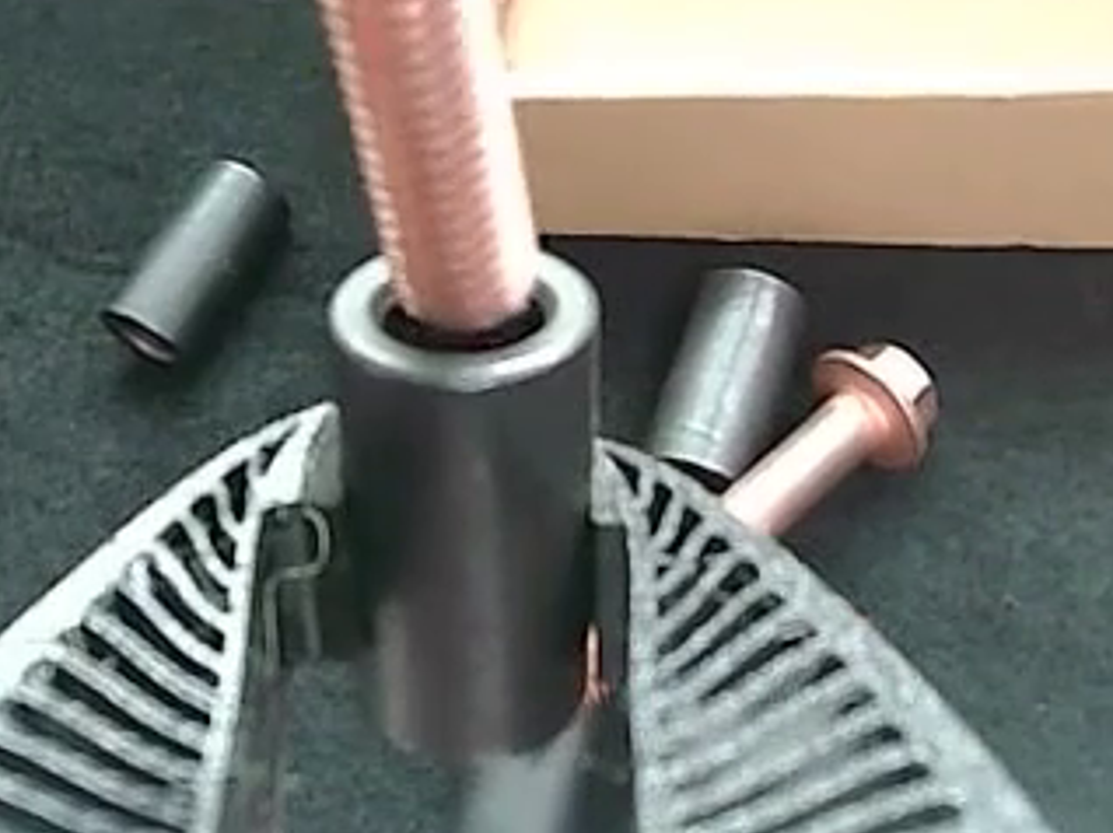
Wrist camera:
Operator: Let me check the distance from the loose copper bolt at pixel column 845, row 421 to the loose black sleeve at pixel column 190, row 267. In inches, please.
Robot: ~4.8 inches
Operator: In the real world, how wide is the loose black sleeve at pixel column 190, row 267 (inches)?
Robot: ~0.8 inches
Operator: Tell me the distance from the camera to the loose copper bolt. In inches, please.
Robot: ~9.7 inches
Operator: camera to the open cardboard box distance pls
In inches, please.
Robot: ~10.2 inches
